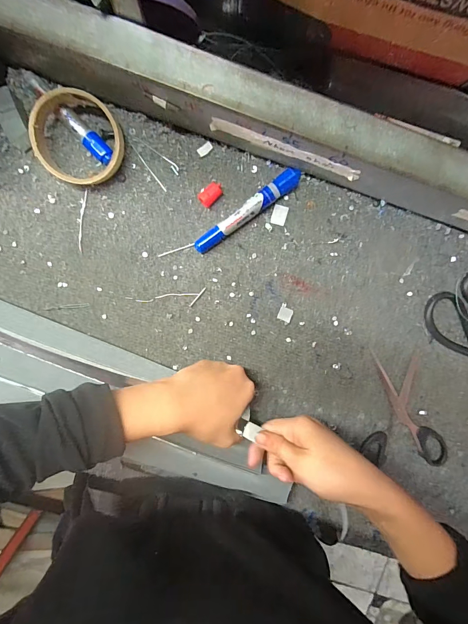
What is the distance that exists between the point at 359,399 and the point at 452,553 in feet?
0.541

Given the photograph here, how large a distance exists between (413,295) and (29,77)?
1.582ft

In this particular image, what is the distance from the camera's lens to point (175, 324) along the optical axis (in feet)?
1.265

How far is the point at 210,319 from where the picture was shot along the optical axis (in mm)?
386

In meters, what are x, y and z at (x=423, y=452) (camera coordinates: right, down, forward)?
(0.237, 0.175, 0.407)

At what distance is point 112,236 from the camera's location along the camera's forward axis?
370mm

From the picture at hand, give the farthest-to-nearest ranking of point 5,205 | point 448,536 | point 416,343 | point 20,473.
point 416,343 > point 5,205 > point 448,536 > point 20,473

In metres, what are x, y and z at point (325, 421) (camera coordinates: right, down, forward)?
(0.113, 0.134, 0.402)

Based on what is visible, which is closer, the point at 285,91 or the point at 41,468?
the point at 41,468

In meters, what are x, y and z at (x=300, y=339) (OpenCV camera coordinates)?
(0.080, 0.033, 0.393)

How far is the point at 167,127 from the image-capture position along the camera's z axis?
1.170 feet

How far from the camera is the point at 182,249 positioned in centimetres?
37.6

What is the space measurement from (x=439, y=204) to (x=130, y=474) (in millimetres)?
484

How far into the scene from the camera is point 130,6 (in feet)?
0.836

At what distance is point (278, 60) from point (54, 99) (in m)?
0.228

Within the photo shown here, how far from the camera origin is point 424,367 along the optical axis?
1.314 ft

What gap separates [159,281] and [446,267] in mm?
340

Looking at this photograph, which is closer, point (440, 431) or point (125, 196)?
point (125, 196)

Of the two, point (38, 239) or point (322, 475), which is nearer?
point (322, 475)

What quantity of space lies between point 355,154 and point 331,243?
0.107 metres

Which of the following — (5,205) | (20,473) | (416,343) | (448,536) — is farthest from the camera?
(416,343)

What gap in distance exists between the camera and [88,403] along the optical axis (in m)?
0.262

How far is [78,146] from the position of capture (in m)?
0.354
